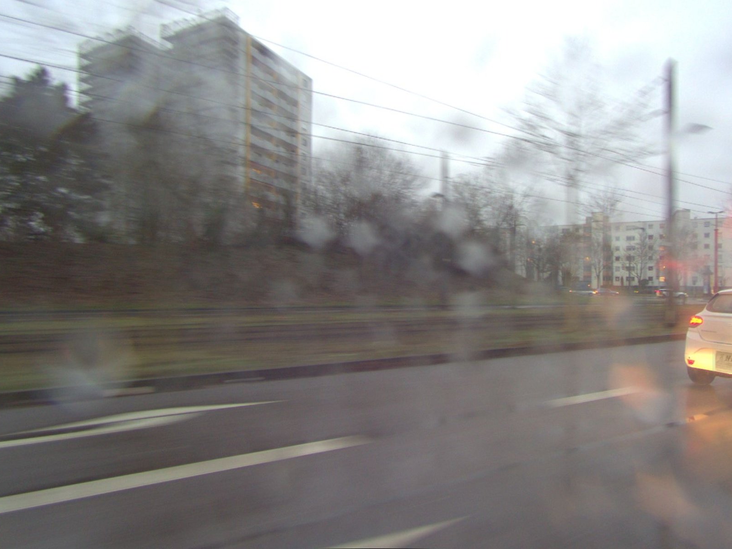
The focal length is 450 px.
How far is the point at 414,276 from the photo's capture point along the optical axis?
41355 millimetres

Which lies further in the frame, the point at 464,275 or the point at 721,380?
the point at 464,275

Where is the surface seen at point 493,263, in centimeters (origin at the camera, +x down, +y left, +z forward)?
(-118, -1466, 5124)

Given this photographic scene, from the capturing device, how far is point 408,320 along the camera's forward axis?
13.9m

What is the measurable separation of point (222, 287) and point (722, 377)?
2785cm

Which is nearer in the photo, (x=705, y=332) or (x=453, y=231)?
(x=705, y=332)

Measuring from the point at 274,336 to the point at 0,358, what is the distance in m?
4.61

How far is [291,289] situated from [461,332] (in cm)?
2239

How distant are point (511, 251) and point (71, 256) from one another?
27.2m

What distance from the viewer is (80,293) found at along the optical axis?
83.0 ft

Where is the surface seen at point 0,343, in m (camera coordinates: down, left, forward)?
(1.16, 6.41, 8.09)

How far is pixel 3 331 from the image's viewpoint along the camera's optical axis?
9963 millimetres

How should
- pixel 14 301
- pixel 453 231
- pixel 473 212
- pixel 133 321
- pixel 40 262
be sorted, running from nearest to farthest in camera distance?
pixel 133 321
pixel 14 301
pixel 40 262
pixel 473 212
pixel 453 231

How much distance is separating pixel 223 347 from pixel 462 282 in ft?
122

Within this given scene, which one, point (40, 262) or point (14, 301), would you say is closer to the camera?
point (14, 301)

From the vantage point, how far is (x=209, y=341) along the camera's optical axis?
893 cm

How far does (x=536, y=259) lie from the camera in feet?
230

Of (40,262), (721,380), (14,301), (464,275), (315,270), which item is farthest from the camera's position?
(464,275)

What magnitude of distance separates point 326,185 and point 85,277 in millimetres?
16738

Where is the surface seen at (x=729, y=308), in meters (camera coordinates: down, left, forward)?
(0.41, -4.62, 5.59)

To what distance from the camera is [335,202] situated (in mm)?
35347

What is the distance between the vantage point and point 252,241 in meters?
37.2

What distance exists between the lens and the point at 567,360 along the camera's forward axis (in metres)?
8.04
